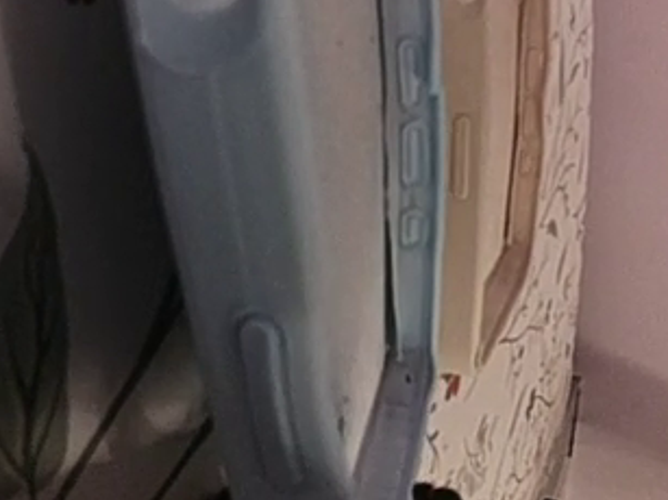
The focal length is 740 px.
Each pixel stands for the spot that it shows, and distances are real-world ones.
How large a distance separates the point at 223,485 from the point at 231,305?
0.176 feet

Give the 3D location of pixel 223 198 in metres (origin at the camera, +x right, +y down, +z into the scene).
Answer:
(-0.008, -0.003, 0.051)

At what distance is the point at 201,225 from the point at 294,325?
1.0 centimetres

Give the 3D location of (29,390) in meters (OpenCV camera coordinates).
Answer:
(-0.028, 0.014, 0.065)

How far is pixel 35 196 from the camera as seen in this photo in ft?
0.203

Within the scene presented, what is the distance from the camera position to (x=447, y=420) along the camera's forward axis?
20.4 centimetres

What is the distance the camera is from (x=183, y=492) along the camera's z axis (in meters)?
0.091

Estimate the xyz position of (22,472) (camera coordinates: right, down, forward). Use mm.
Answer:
(-29, 22, 65)

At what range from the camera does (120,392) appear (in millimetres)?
77

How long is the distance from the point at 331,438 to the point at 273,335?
0.011 metres

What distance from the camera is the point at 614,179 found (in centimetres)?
46.9

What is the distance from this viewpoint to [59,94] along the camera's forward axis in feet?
0.204

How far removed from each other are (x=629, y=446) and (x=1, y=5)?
0.620 meters

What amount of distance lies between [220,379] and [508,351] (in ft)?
0.744

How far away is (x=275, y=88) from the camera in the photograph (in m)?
0.047

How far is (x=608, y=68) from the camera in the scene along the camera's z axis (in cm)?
43.5

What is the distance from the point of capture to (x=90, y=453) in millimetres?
74
